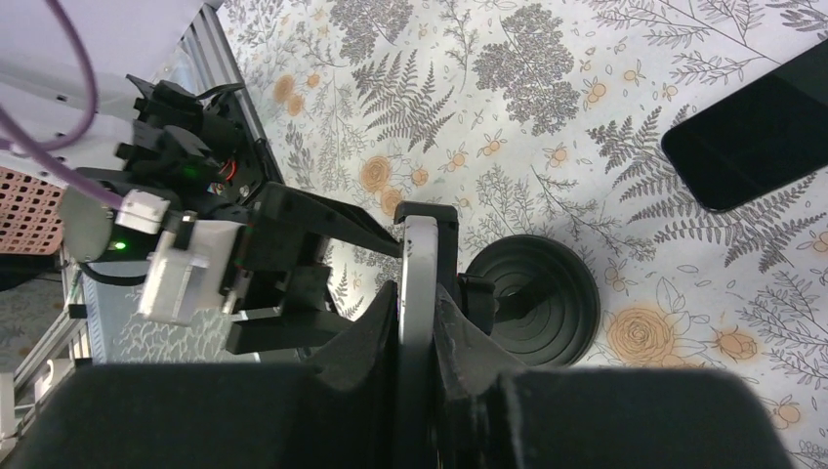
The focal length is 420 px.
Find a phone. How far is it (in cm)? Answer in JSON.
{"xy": [749, 146], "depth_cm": 27.9}
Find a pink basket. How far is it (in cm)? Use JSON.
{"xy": [29, 195], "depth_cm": 75.8}
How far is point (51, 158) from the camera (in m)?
0.280
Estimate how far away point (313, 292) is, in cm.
34.5
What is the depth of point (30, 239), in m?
0.821
